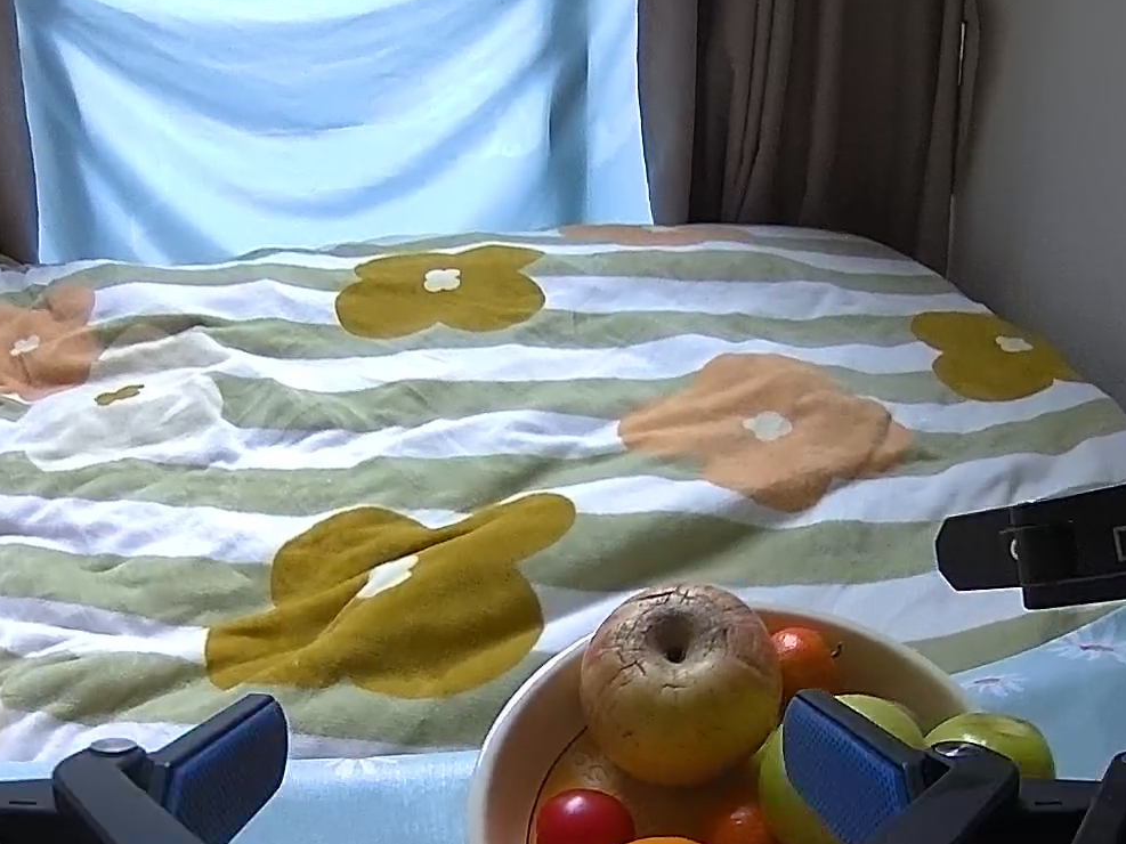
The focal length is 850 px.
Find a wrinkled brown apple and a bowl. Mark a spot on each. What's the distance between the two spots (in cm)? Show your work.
Wrinkled brown apple: pixel (677, 675), depth ≈ 27.2 cm
Bowl: pixel (537, 753), depth ≈ 30.2 cm
Offset in the image plane ≈ 5.7 cm
Depth offset = 30.2 − 27.2 = 3.0 cm
Total distance = √(offset in the image plane² + depth offset²) = √(5.7² + 3.0²) = 6.4 cm
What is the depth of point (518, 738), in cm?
29.5
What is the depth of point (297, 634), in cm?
62.2
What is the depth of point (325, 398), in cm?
87.6
